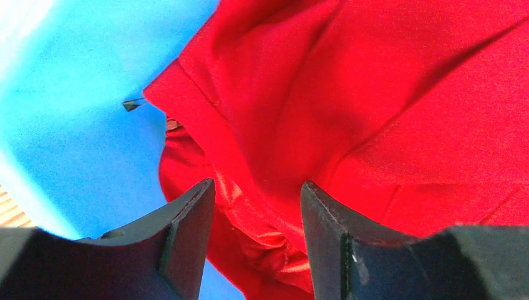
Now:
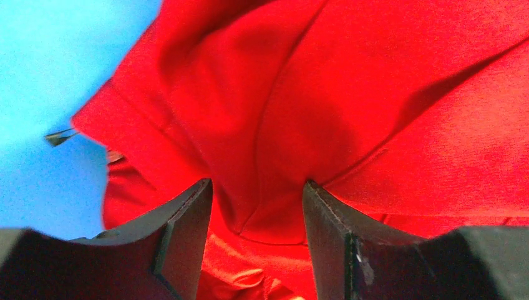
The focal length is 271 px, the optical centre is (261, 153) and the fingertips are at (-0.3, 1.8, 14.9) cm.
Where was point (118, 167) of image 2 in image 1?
[175, 134]
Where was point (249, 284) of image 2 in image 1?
[274, 245]
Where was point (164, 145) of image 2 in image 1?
[213, 116]
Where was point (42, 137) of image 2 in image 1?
[119, 103]
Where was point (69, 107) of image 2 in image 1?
[143, 79]
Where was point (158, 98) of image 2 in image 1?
[210, 77]
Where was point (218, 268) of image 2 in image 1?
[246, 227]
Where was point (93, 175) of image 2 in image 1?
[155, 139]
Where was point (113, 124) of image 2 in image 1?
[174, 97]
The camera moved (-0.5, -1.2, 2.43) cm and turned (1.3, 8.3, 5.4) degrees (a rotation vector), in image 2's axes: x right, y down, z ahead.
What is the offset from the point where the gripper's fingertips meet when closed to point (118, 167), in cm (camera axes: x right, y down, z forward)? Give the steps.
In image 1: (175, 134)
Lens distortion: small
Without the rotation = (175, 134) rotated by (-1.3, -8.3, -5.4) degrees = (128, 150)
Shift in y = 150 − 167 = -17 px
Pixels from centre = 150 − 153 = -3 px
Depth = (focal length × move down − pixels from centre × move ahead) / shift = (271 × (-1.2) − (-3) × 2.43) / (-17) = (-325.2 − (-7.29)) / (-17) = -317.91 / (-17) = 18.7 cm
Right of the camera = (x − centre x) × depth / focal length = (118 − 261) × 18.7 / 271 = -9.9 cm
Down from the camera = (y − centre y) × depth / focal length = (167 − 153) × 18.7 / 271 = 1.0 cm
Offset = (right, down, depth) − fingertips = (-9.9, 1.0, 18.7) − (-0.3, 1.8, 14.9) = (-9.6, -0.8, 3.8) cm
If I closed now, would that point be between the fingertips? no
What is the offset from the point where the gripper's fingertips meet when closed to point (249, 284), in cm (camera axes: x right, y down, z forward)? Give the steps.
In image 1: (274, 245)
Lens distortion: small
Without the rotation = (274, 245) rotated by (-1.3, -8.3, -5.4) degrees = (244, 252)
Shift in y = 252 − 284 = -32 px
Pixels from centre = 252 − 153 = 99 px
Depth = (focal length × move down − pixels from centre × move ahead) / shift = (271 × (-1.2) − 99 × 2.43) / (-32) = (-325.2 − 240.57) / (-32) = -565.77 / (-32) = 17.7 cm
Right of the camera = (x − centre x) × depth / focal length = (249 − 261) × 17.7 / 271 = -0.8 cm
Down from the camera = (y − centre y) × depth / focal length = (284 − 153) × 17.7 / 271 = 8.6 cm
Offset = (right, down, depth) − fingertips = (-0.8, 8.6, 17.7) − (-0.3, 1.8, 14.9) = (-0.5, 6.8, 2.8) cm
If I closed now, would that point be between the fingertips? no
